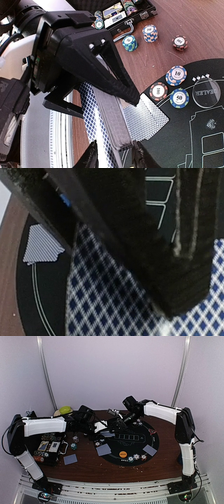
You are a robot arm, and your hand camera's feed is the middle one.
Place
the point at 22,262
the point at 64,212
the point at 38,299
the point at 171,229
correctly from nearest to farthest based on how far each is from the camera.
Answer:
the point at 64,212
the point at 171,229
the point at 38,299
the point at 22,262

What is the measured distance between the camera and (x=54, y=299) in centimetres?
32.9

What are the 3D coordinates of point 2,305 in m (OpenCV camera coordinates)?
(-0.197, 0.090, 0.402)

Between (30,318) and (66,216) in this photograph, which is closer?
(66,216)

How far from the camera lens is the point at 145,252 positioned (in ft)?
0.176

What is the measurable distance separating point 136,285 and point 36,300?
308 mm

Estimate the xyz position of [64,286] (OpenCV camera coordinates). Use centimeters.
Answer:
(-6.5, 4.5, 32.5)

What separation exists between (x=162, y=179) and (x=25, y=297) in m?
0.264

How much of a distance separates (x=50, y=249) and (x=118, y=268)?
0.305 metres

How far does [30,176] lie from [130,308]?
0.186 feet

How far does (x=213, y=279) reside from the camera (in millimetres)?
69

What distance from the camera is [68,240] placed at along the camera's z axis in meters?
0.088

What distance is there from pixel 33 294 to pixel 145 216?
1.110 feet

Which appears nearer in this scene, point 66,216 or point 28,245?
point 66,216

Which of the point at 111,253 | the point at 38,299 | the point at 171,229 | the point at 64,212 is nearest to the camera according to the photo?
the point at 111,253

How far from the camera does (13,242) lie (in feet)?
1.438

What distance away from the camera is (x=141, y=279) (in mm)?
58

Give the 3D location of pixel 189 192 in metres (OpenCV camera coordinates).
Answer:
(0.020, -0.016, 0.062)

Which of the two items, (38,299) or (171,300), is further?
(38,299)

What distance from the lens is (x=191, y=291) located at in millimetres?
62

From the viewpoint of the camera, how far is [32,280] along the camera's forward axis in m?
0.368

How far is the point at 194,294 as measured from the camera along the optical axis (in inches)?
2.47

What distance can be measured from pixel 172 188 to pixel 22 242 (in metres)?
0.274
